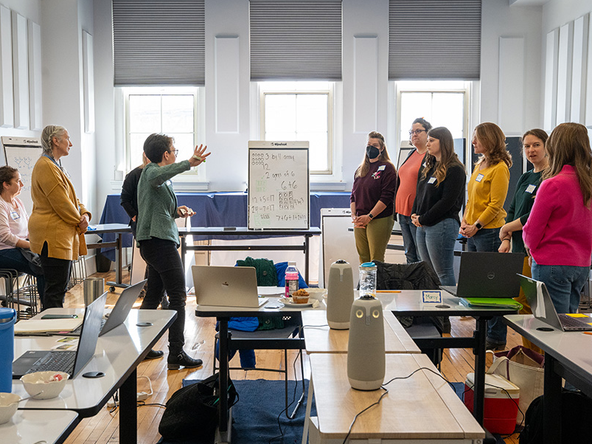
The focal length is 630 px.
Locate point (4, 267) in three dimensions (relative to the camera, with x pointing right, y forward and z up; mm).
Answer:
(-2295, 4991, -357)

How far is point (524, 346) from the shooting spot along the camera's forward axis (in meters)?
3.57

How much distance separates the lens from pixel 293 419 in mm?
3254

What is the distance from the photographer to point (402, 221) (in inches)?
194

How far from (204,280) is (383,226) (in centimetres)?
256

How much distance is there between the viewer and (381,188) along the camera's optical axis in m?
5.04

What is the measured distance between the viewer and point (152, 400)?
350 cm

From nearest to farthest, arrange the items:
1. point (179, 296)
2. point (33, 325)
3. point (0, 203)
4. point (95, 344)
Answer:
point (95, 344) → point (33, 325) → point (179, 296) → point (0, 203)

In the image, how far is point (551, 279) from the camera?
2.98 metres

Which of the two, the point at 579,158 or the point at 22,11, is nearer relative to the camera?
the point at 579,158

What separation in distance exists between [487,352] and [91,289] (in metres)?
2.25

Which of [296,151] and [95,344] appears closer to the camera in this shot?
[95,344]

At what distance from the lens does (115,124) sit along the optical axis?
789 cm

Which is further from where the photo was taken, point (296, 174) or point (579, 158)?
point (296, 174)

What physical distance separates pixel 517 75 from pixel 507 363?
17.2ft

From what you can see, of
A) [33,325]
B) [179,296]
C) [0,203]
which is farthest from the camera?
[0,203]

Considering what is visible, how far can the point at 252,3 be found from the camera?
766cm

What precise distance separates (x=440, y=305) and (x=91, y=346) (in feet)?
5.13

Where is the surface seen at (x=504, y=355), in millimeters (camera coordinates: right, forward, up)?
(1169, 3527, -750)

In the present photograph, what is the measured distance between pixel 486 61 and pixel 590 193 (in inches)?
204

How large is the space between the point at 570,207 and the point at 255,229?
11.0ft

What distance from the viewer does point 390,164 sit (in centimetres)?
505

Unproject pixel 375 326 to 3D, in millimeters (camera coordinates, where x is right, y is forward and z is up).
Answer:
(222, 1758, -291)
